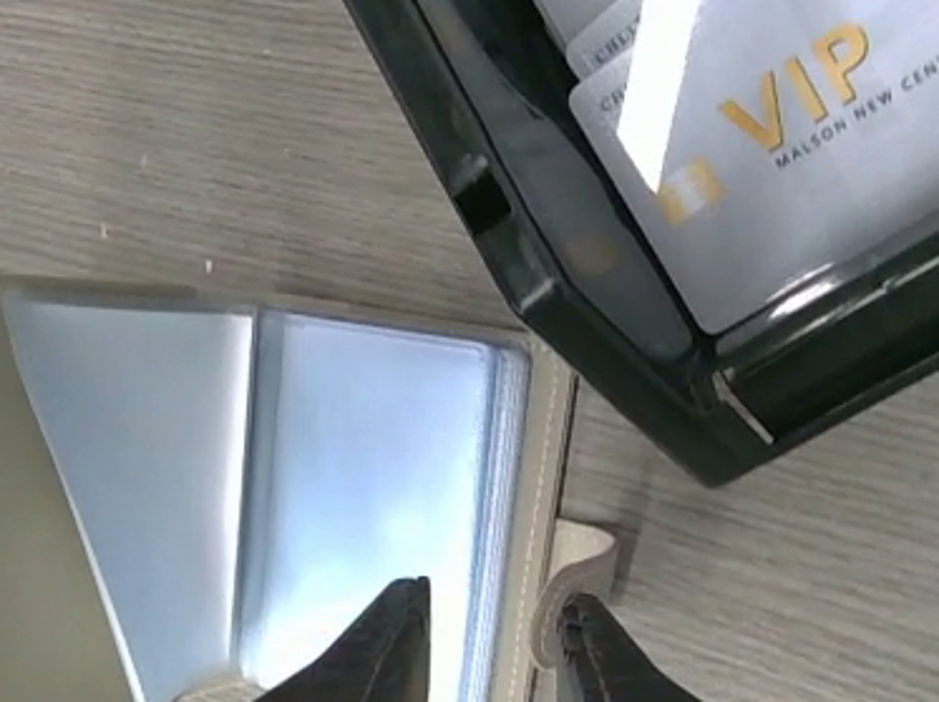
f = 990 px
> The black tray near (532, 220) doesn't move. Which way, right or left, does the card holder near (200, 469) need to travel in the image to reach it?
right
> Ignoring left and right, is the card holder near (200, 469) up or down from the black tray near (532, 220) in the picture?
down
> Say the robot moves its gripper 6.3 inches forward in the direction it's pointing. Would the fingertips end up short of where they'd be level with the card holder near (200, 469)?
no
